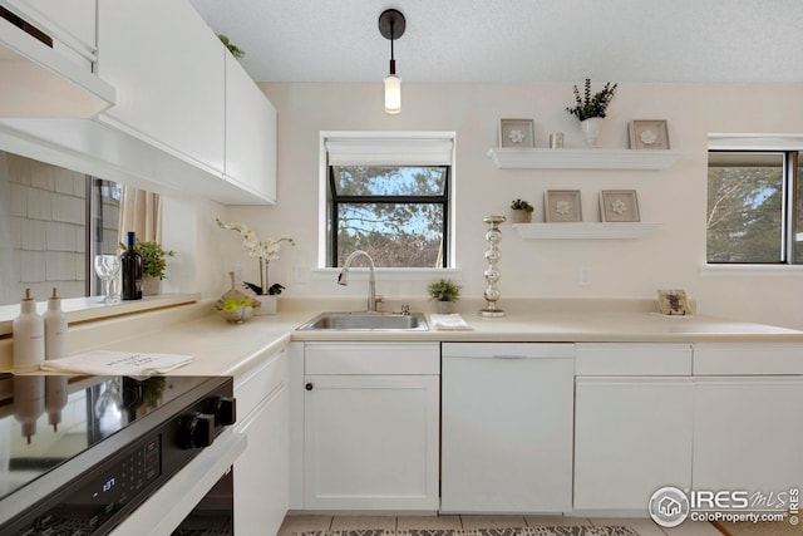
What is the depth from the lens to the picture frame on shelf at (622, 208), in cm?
224.4
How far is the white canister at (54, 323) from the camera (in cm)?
106.3
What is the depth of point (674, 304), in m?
2.14
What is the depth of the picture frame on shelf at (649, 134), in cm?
223.2
